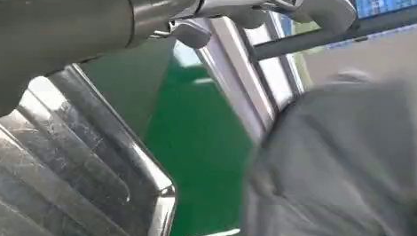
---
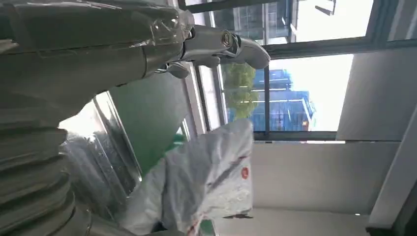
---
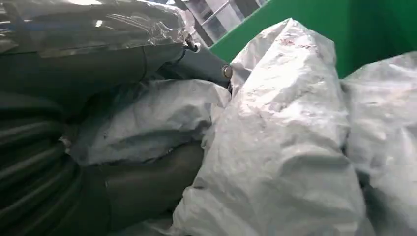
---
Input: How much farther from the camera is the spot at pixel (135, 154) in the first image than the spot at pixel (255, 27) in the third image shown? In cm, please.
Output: 17
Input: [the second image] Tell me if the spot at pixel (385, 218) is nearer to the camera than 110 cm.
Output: no
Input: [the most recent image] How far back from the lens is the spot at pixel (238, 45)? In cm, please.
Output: 27
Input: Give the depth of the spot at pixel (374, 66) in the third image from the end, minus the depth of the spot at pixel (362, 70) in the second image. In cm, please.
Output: 59
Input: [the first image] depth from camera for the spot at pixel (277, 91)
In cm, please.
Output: 333
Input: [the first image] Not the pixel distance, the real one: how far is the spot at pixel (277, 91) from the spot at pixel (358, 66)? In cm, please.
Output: 77
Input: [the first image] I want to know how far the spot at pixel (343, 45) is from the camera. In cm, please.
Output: 271
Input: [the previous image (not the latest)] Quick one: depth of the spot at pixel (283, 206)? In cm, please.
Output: 319
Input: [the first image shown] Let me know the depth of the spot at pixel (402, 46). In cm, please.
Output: 259
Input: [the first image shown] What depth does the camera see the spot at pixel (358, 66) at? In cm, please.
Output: 278
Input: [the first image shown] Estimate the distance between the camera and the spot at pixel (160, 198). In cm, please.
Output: 44
